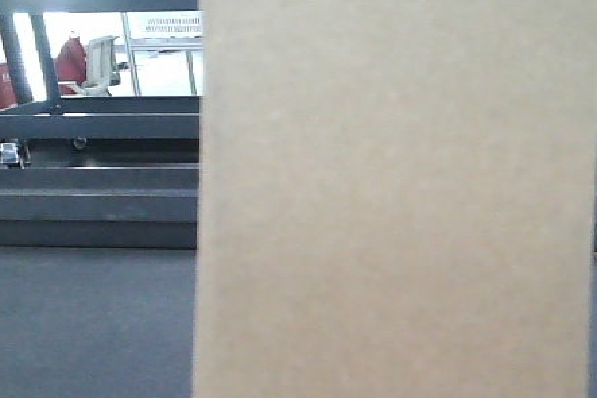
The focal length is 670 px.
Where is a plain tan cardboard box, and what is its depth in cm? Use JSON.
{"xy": [399, 283], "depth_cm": 7.9}
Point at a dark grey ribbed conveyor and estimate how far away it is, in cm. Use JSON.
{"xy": [50, 354], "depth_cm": 66.9}
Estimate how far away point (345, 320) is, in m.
0.080
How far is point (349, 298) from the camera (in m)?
0.080
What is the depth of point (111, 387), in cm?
60.8
